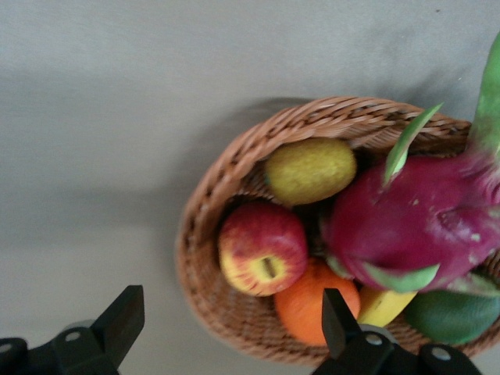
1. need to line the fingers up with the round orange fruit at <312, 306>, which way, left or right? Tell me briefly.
That's right.
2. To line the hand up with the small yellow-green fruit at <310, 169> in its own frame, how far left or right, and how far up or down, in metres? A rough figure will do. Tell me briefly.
Go 0.05 m to the right and 0.07 m up.
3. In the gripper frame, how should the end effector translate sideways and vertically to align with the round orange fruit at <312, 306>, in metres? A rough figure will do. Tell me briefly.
Move 0.06 m to the right and 0.04 m down.
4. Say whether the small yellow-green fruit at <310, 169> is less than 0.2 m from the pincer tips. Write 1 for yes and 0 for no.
1
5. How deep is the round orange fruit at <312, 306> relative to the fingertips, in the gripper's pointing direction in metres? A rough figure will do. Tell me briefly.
0.08 m from the fingertips.
